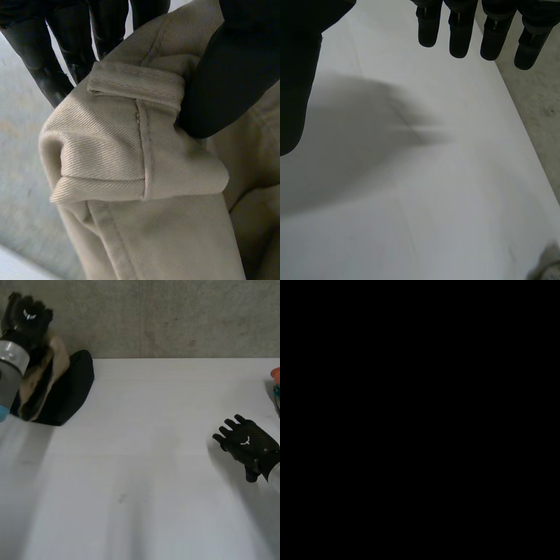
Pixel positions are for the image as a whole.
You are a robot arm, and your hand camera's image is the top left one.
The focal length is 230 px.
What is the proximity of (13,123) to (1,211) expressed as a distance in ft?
0.620

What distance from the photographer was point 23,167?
0.502 meters

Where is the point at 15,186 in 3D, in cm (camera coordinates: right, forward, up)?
(-26.7, 49.7, -9.9)

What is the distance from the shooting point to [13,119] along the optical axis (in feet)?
1.683

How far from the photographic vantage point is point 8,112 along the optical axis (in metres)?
0.515

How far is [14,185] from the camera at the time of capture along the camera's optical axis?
49.7 centimetres

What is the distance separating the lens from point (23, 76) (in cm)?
52.3

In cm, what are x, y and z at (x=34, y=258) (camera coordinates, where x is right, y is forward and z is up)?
(-21.8, 48.0, -24.6)

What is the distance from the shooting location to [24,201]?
494 millimetres

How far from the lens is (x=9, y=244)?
482 millimetres

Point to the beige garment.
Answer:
(129,175)

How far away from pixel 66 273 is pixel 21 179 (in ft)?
0.719

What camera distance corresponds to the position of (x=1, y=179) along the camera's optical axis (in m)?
0.498
